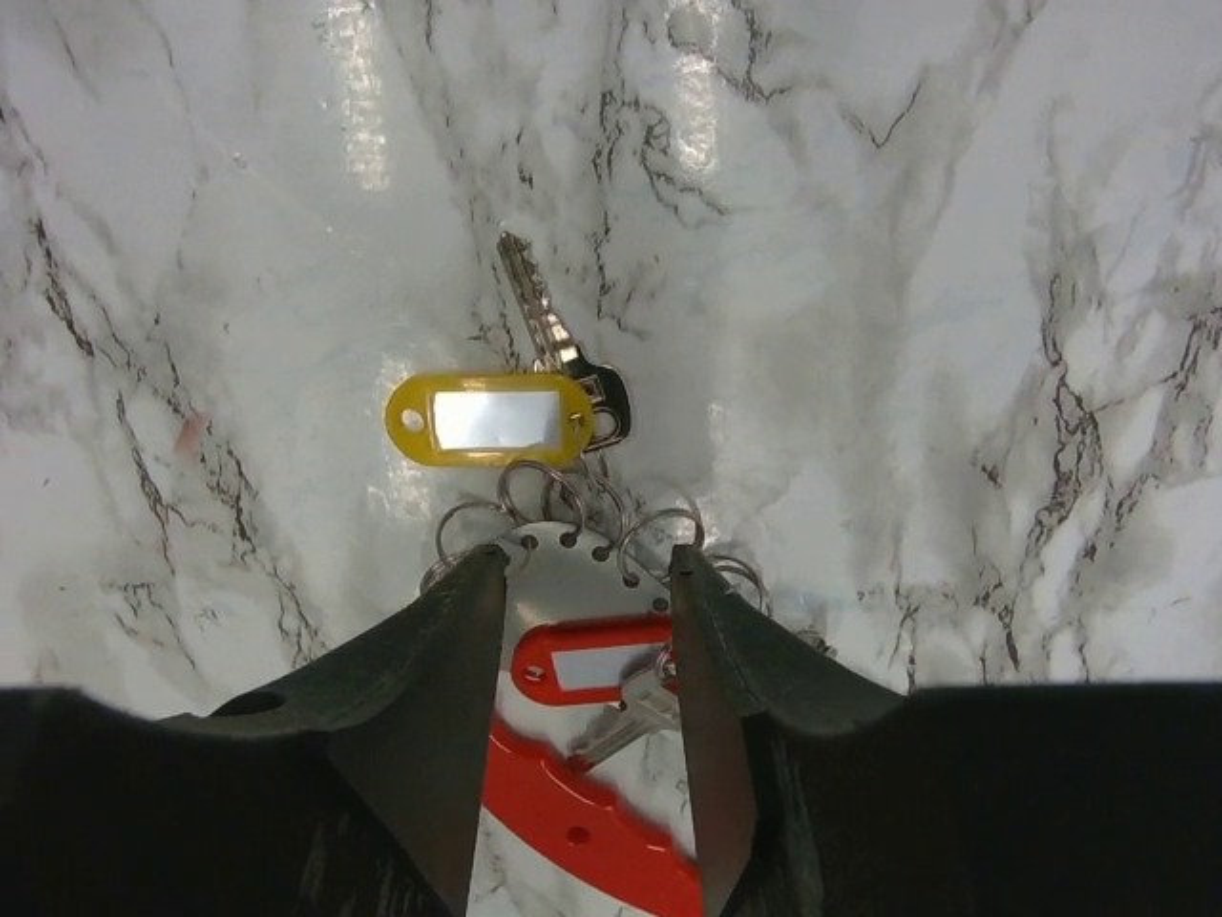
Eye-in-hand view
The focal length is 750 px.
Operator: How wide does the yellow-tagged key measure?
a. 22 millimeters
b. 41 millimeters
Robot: a
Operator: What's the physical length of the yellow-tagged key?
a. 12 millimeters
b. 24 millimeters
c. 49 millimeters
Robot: c
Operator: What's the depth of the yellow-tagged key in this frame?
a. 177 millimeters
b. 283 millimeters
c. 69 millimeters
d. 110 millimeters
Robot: a
